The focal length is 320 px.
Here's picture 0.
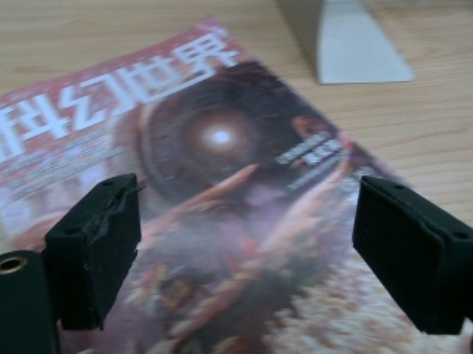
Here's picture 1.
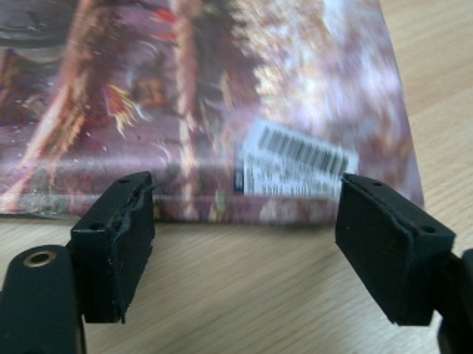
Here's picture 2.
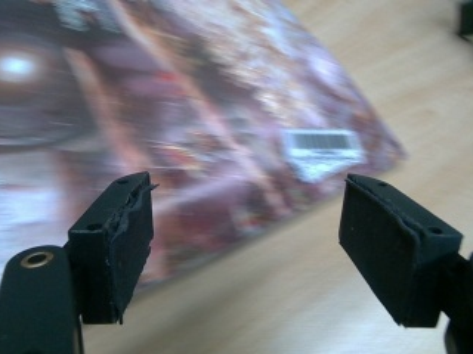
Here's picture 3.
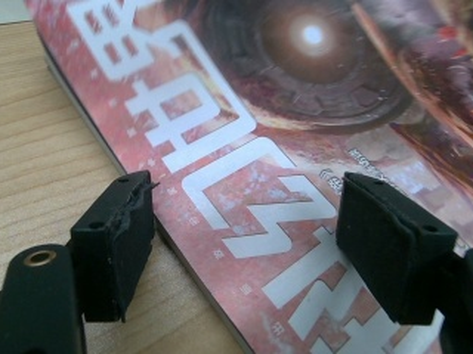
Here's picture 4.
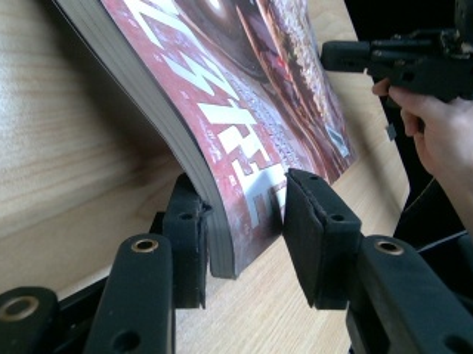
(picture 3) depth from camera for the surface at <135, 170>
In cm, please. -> 9.9 cm
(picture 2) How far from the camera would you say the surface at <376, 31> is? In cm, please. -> 23.4 cm
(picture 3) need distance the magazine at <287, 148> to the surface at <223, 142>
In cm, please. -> 2.3 cm
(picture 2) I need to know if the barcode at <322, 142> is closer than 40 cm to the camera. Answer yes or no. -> yes
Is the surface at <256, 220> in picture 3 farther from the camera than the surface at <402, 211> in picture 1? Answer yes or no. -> yes
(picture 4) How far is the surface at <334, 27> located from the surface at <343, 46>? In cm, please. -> 16.4 cm
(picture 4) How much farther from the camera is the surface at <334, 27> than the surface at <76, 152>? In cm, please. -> 32.2 cm
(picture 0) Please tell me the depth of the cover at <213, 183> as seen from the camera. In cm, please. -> 18.1 cm
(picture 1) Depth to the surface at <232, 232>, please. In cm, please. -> 10.9 cm
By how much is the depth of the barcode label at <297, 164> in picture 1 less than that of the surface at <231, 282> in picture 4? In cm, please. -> 2.9 cm
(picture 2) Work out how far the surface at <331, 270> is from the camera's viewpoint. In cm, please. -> 13.9 cm
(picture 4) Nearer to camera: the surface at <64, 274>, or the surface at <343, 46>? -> the surface at <64, 274>
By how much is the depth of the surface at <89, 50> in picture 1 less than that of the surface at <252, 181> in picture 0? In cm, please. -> 5.9 cm
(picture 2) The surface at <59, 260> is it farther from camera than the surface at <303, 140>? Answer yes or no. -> no
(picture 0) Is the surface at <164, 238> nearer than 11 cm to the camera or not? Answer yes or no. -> no
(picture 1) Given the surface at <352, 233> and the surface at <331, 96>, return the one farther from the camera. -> the surface at <331, 96>
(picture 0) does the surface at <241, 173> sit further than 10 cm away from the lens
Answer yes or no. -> yes
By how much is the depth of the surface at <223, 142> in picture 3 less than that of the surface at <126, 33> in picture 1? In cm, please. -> 2.4 cm
